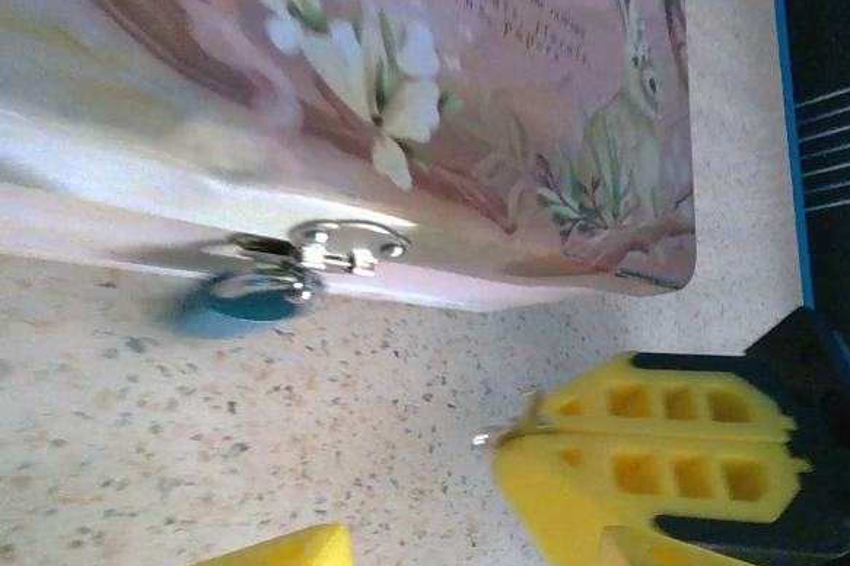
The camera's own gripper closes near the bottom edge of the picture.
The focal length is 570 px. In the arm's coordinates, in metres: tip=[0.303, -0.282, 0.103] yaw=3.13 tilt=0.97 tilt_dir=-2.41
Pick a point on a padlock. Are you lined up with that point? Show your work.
Padlock: pixel (251, 298)
Going straight down, the gripper lands at: (234, 497)
Error right in the picture ~ -0.018 m (measured parallel to the ground, though from here the point appears right of the landing spot)
Error up in the picture ~ 0.048 m
Picture right, in the arm's axes = (cos(yaw), sin(yaw)) = (cos(3.13), sin(3.13)) = (-1.000, 0.012)
Picture up, in the arm's axes = (-sin(yaw), cos(yaw)) = (-0.012, -1.000)
Move = error right * picture right + error up * picture up = -0.018 * (-1.000, 0.012) + 0.048 * (-0.012, -1.000) = (0.017, -0.048) m
Target = tip + move = (0.303, -0.282) + (0.017, -0.048) = (0.320, -0.330) m
Distance to move = sqrt(0.017**2 + (-0.048)**2) = 0.051 m
Lined up (within 0.02 m)? 0.051 >= 0.02, so no
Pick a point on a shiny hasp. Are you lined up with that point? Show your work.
Shiny hasp: pixel (331, 248)
Going straight down, the gripper lands at: (234, 497)
Error right in the picture ~ -0.017 m (measured parallel to the ground, though from here the point appears right of the landing spot)
Error up in the picture ~ 0.053 m
Picture right, in the arm's axes = (cos(yaw), sin(yaw)) = (cos(3.13), sin(3.13)) = (-1.000, 0.012)
Picture up, in the arm's axes = (-sin(yaw), cos(yaw)) = (-0.012, -1.000)
Move = error right * picture right + error up * picture up = -0.017 * (-1.000, 0.012) + 0.053 * (-0.012, -1.000) = (0.016, -0.053) m
Target = tip + move = (0.303, -0.282) + (0.016, -0.053) = (0.319, -0.335) m
Distance to move = sqrt(0.016**2 + (-0.053)**2) = 0.055 m
Lined up (within 0.02 m)? 0.055 >= 0.02, so no
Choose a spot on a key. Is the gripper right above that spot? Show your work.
Key: pixel (505, 432)
Going straight down, the gripper lands at: (234, 497)
Error right in the picture ~ 0.031 m
Error up in the picture ~ 0.019 m
Picture right, in the arm's axes = (cos(yaw), sin(yaw)) = (cos(3.13), sin(3.13)) = (-1.000, 0.012)
Picture up, in the arm's axes = (-sin(yaw), cos(yaw)) = (-0.012, -1.000)
Move = error right * picture right + error up * picture up = 0.031 * (-1.000, 0.012) + 0.019 * (-0.012, -1.000) = (-0.031, -0.019) m
Target = tip + move = (0.303, -0.282) + (-0.031, -0.019) = (0.272, -0.301) m
Distance to move = sqrt((-0.031)**2 + (-0.019)**2) = 0.036 m
Lined up (within 0.02 m)? 0.036 >= 0.02, so no
